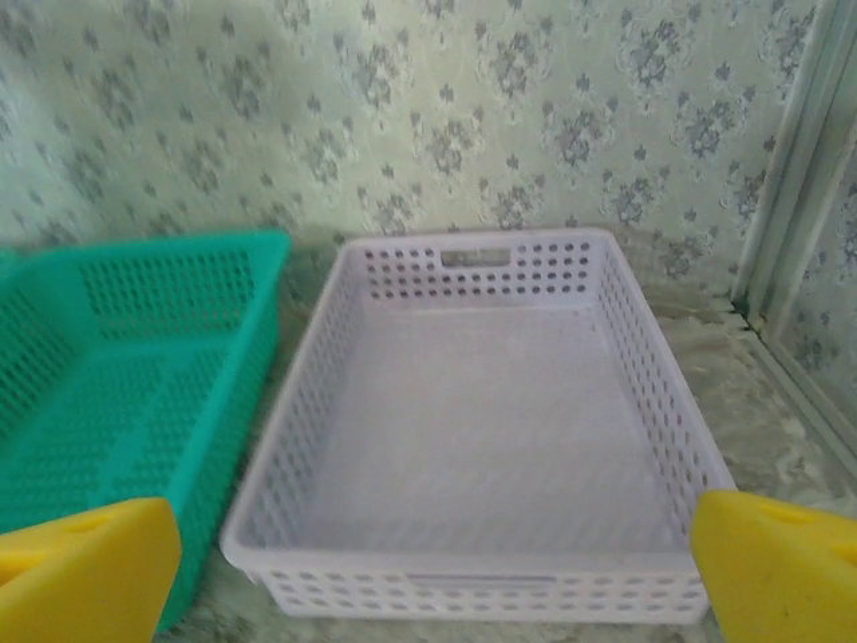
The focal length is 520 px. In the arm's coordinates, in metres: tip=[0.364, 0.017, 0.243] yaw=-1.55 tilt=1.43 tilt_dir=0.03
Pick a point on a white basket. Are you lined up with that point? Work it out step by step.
White basket: at (486, 449)
Spot straight below the gripper: below the image
Offset right in the image: about 0.022 m
Offset up in the image: about 0.216 m
Image right, in the arm's axes = (cos(yaw), sin(yaw)) = (cos(-1.55), sin(-1.55)) = (0.021, -1.000)
Image up, in the arm's axes = (-sin(yaw), cos(yaw)) = (1.000, 0.021)
Move = offset right * image right + offset up * image up = 0.022 * (0.021, -1.000) + 0.216 * (1.000, 0.021) = (0.216, -0.017) m
Goal = tip + move = (0.364, 0.017) + (0.216, -0.017) = (0.580, 0.000) m
Length of the move = sqrt(0.216^2 + (-0.017)^2) = 0.217 m
Lined up (within 0.02 m)? 0.217 >= 0.02, so no
